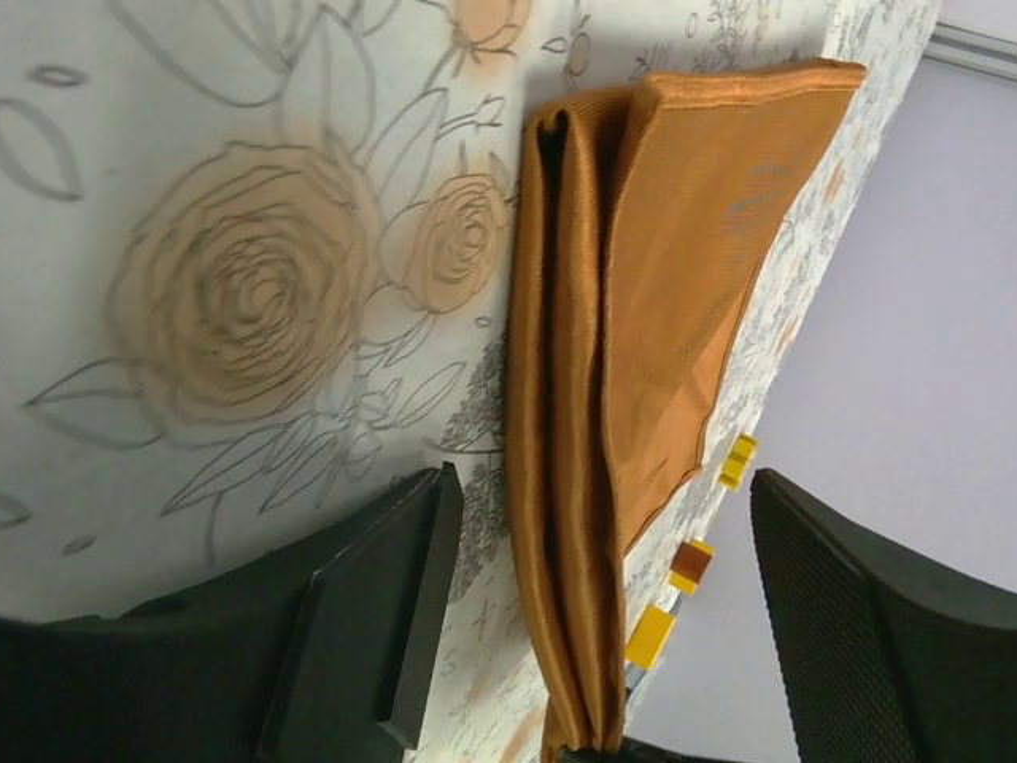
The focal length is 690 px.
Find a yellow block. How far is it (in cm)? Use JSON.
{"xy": [649, 636], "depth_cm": 59.5}
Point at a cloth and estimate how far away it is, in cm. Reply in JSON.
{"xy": [668, 162], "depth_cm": 16.5}
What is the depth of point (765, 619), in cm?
87.3
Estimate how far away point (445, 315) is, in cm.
12.8
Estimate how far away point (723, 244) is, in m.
0.24
